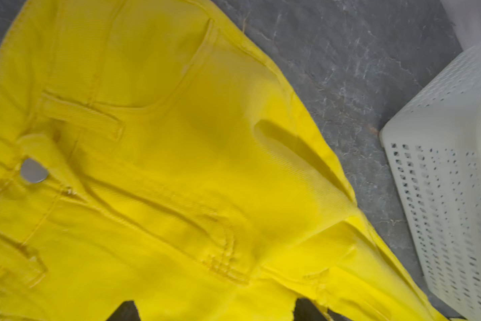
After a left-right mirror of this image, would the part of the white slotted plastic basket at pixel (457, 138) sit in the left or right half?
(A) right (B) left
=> B
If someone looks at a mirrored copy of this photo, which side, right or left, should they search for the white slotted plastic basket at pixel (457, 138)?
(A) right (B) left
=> B
